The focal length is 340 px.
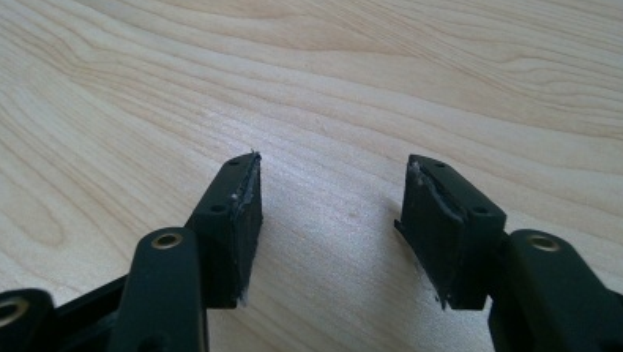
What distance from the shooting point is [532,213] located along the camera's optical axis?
11.2 centimetres

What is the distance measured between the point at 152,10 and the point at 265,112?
0.084 metres

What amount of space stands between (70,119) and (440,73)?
146 mm

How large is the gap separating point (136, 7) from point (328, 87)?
0.103 meters

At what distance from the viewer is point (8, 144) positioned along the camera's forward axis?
0.120 meters

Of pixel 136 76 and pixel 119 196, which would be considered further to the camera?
pixel 136 76

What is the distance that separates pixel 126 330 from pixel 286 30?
137 millimetres

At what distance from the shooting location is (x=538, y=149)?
12.4 cm

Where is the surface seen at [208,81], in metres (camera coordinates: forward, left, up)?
(0.137, 0.041, 0.038)

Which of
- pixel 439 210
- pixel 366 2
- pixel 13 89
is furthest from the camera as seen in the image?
pixel 366 2

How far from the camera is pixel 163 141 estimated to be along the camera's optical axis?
122 mm

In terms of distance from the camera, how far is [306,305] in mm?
97

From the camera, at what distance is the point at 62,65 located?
0.140 metres

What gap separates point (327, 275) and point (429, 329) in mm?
31

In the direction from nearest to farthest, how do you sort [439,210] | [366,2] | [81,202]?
[439,210], [81,202], [366,2]

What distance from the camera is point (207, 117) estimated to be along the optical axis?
0.419 feet

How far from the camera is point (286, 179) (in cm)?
11.6

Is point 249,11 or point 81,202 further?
point 249,11

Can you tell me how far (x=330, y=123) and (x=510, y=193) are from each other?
0.066m

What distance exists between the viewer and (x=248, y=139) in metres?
0.123

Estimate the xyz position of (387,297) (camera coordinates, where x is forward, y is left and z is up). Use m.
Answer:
(0.099, -0.022, -0.035)

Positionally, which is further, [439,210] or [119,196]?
[119,196]

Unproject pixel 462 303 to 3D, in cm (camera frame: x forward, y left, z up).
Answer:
(7.5, -3.3, -2.8)
